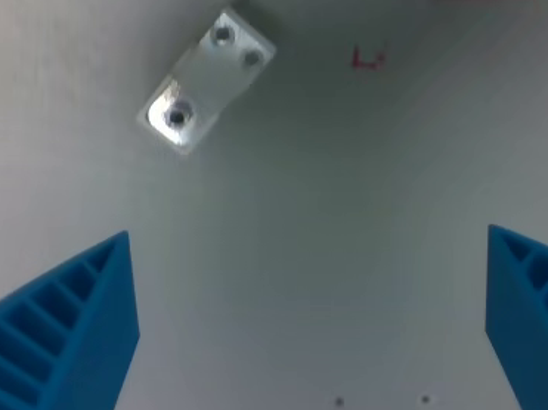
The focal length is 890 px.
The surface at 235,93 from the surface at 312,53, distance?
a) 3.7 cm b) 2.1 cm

a

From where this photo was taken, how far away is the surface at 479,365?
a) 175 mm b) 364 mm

b

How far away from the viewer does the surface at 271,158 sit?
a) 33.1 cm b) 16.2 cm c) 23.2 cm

a

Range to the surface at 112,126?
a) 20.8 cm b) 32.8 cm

b

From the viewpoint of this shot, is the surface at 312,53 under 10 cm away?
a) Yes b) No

b

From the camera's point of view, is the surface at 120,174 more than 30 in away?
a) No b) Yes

a

